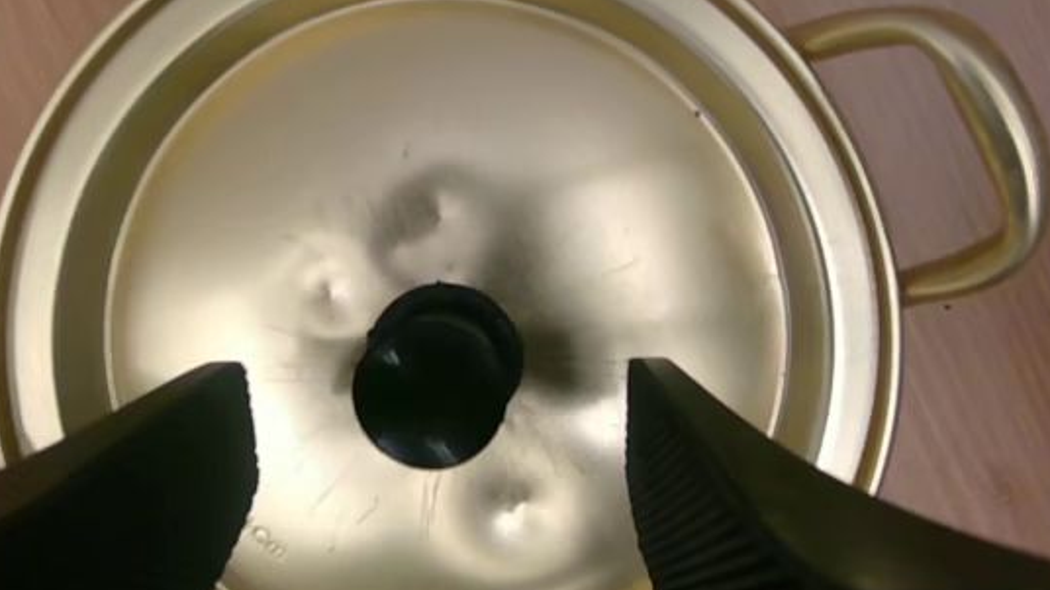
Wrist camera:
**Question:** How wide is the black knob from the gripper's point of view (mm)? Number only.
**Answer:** 24

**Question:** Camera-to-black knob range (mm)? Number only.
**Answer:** 118

